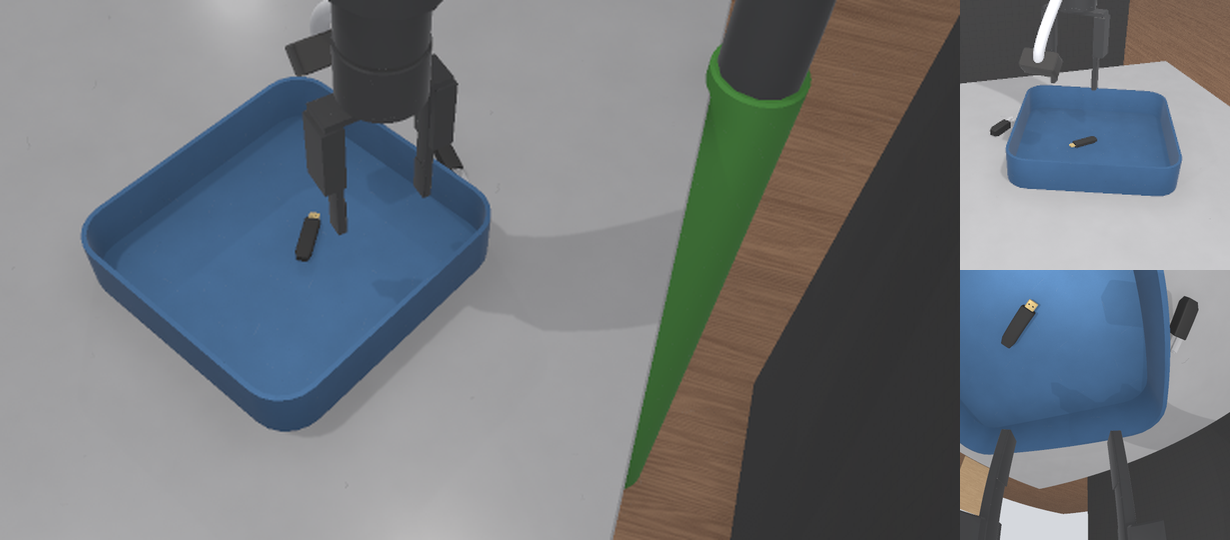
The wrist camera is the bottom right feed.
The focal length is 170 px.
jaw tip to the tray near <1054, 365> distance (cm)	7
